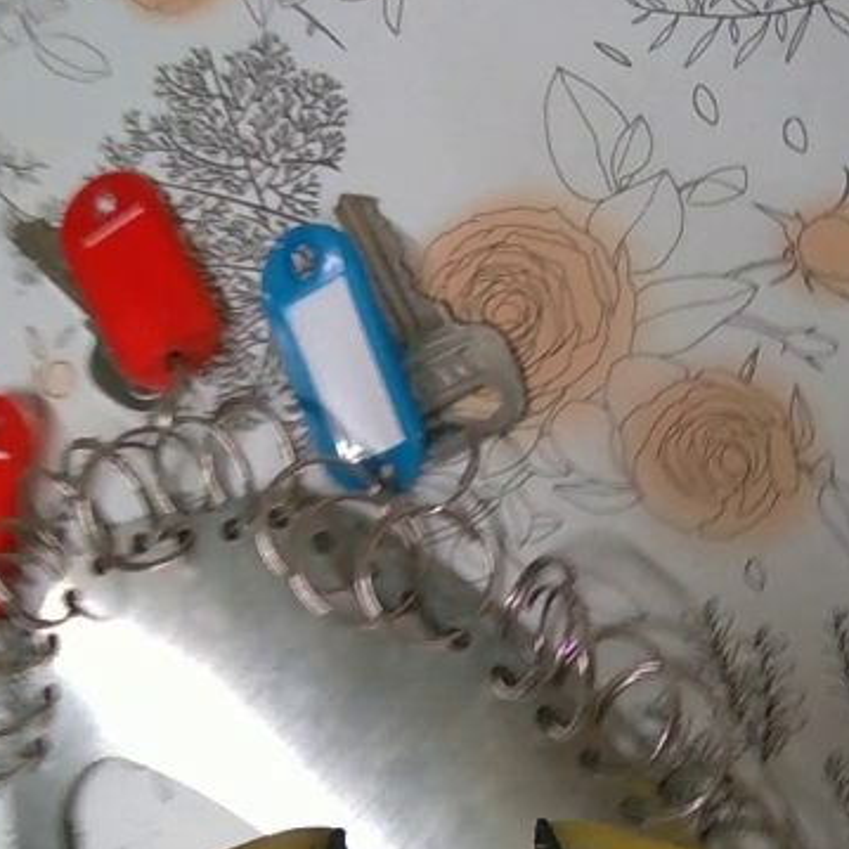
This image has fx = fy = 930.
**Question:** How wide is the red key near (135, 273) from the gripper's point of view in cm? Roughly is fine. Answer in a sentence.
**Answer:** The width of the red key near (135, 273) is 2 cm.

